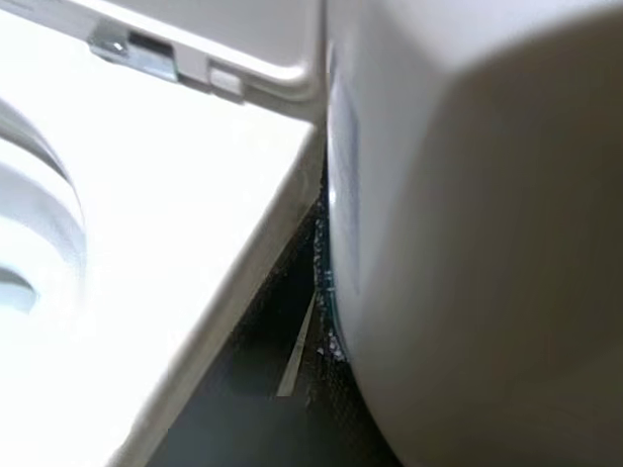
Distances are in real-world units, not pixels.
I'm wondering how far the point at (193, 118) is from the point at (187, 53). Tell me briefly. It comes to 41mm.
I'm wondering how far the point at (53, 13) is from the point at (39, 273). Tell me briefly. It comes to 197mm.
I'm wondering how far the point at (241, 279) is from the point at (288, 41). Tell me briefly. It comes to 146mm.
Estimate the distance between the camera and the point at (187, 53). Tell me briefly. Maybe 413mm.
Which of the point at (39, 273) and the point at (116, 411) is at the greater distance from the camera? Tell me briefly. I'd go with the point at (39, 273).
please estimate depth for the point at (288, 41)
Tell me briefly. Maybe 387mm.
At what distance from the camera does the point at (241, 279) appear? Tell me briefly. Approximately 417mm.
